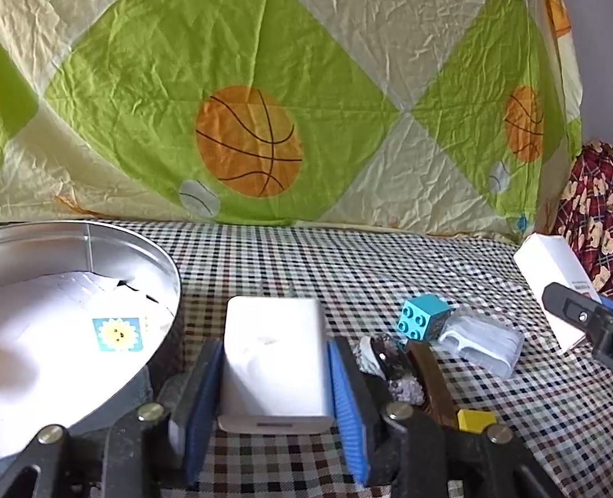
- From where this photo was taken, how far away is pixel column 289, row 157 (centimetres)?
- 47.7 centimetres.
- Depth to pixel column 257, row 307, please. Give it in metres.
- 0.122 metres.
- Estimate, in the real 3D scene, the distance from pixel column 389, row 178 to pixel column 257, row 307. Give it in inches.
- 18.2 inches.
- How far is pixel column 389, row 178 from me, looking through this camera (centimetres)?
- 53.6 centimetres.
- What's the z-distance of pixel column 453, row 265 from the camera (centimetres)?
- 48.6 centimetres.
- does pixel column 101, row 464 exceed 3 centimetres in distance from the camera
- Yes.
